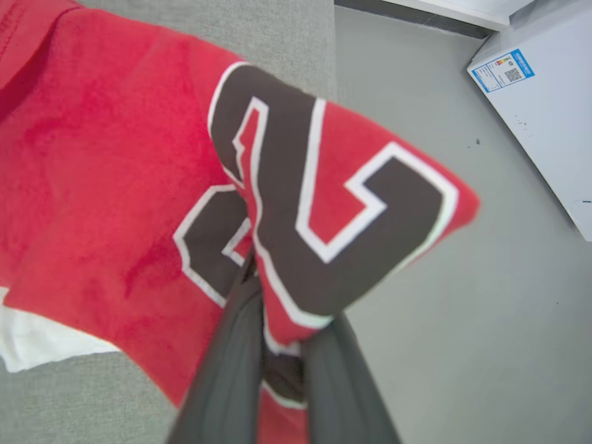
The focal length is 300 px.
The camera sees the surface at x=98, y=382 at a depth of 6 inches.
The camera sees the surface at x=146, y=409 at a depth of 7 inches.
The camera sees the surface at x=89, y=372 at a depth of 6 inches.
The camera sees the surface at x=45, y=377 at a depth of 6 inches.
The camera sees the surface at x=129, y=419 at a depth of 6 inches.
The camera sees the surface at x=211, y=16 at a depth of 7 inches.
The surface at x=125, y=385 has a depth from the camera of 6 inches.
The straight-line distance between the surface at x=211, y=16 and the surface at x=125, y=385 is 9 inches.
